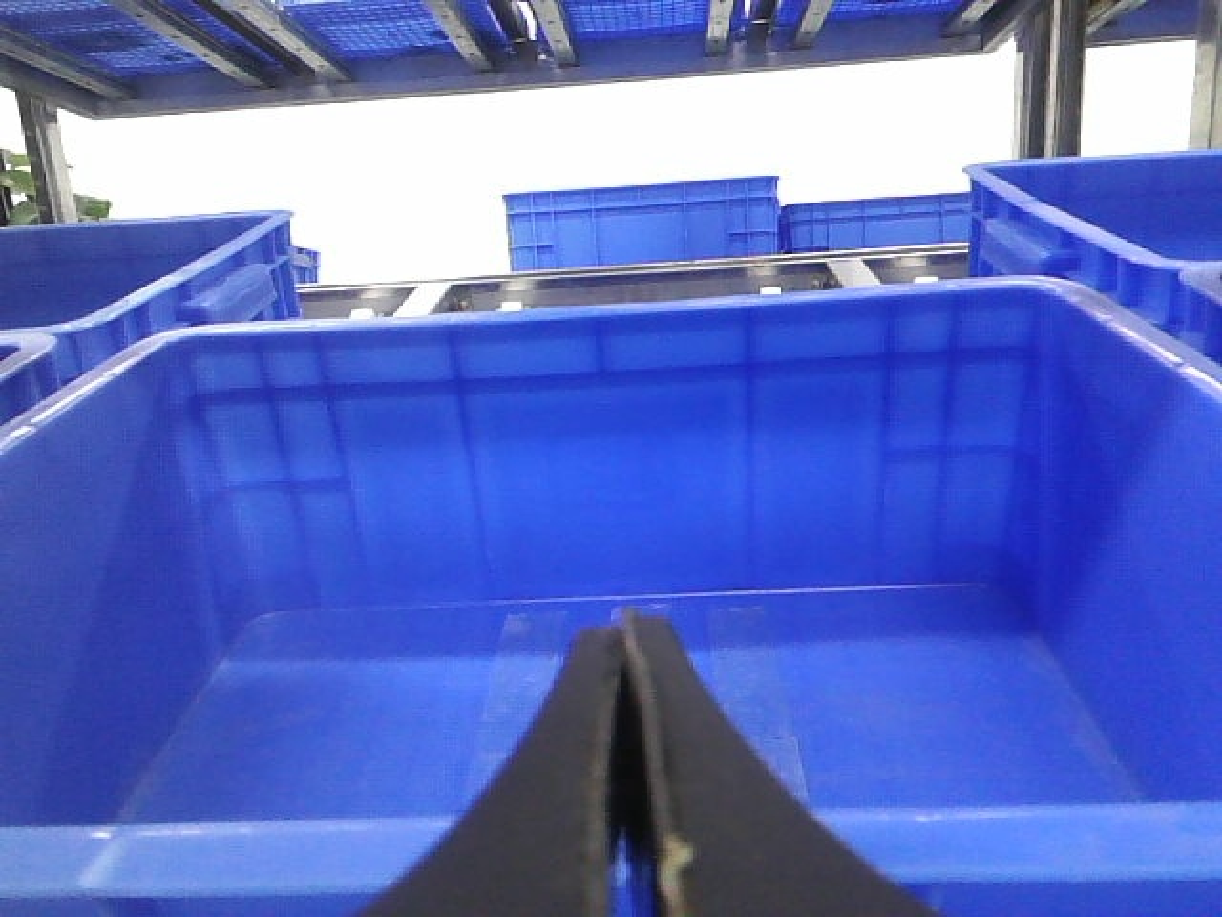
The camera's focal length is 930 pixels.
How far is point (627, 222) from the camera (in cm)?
133.0
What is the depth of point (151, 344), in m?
0.425
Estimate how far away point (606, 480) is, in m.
0.453
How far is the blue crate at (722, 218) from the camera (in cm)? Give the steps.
Physical size ≈ 38.3 cm
Opposite edges: (509, 232), (777, 214)
Size in pixels = √((777 - 509)² + (232 - 214)²) = 269 px
Depth = focal length × physical size / size in pixels = 930 × 38.3 / 269 = 132.4 cm
